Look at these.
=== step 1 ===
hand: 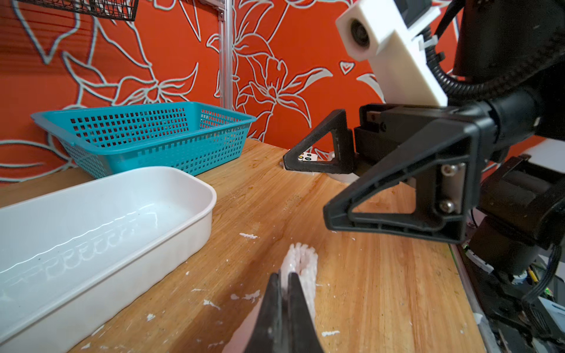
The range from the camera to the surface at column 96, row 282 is 15.4 centimeters.
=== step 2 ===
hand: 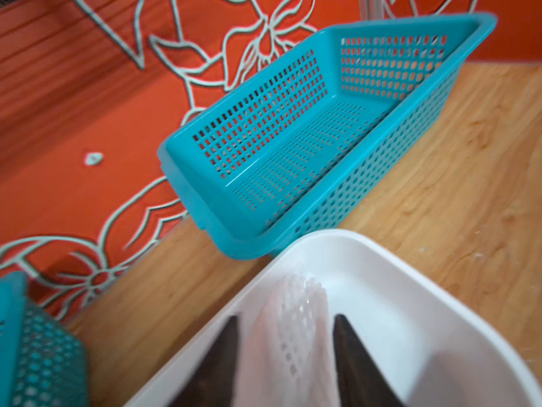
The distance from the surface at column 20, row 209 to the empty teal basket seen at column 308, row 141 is 37.9 centimeters.
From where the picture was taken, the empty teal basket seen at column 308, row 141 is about 37.3 centimeters away.
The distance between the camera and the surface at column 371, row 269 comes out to 17.6 centimeters.
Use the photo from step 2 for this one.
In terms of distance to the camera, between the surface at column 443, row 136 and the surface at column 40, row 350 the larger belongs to the surface at column 443, row 136.
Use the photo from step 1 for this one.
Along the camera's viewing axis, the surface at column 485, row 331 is 22.0 centimeters out.
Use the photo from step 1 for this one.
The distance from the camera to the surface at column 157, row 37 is 53.2 centimeters.
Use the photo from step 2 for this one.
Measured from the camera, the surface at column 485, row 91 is 29.9 centimeters away.
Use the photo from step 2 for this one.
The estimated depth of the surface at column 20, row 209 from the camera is 28.5 centimeters.
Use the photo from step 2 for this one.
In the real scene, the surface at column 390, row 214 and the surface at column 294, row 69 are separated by 27.5 centimeters, point to point.
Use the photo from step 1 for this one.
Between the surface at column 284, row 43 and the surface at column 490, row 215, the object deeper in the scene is the surface at column 284, row 43.
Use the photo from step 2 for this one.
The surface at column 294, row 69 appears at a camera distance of 37.6 centimeters.
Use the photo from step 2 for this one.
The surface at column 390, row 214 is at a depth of 24.2 centimeters.
